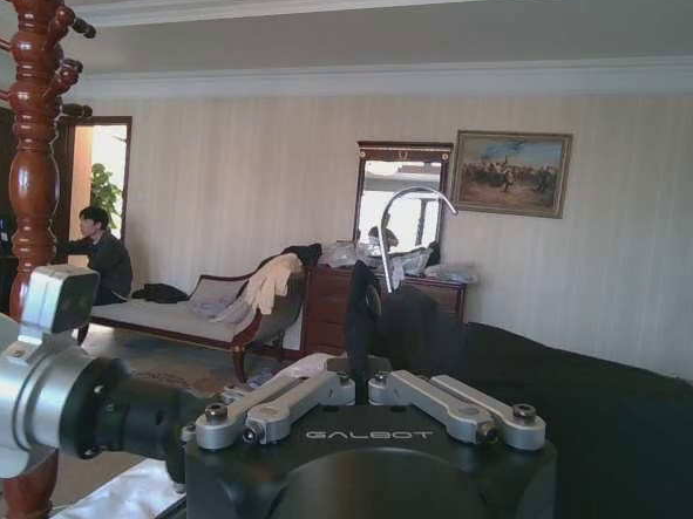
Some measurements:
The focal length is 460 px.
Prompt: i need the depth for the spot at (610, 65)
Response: Looks like 329.1 cm.

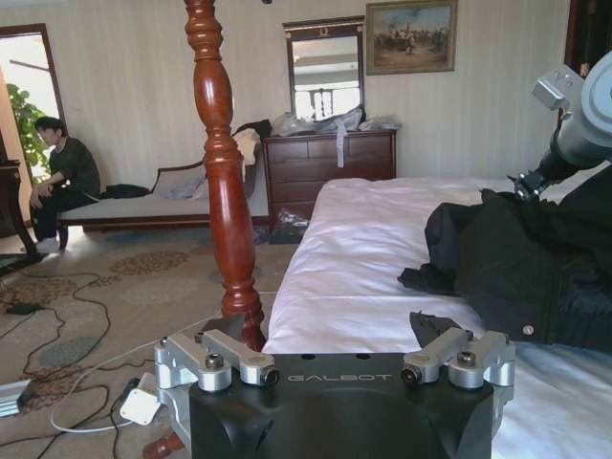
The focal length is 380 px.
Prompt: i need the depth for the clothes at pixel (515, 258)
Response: Looks like 43.5 cm.

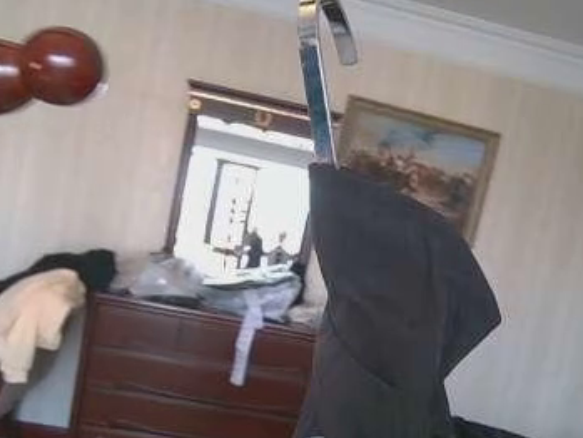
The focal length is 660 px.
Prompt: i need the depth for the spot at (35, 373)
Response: Looks like 282.6 cm.

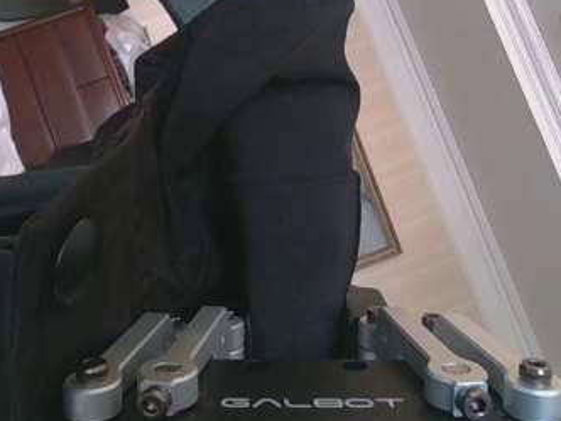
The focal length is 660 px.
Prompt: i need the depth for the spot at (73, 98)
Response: Looks like 315.9 cm.

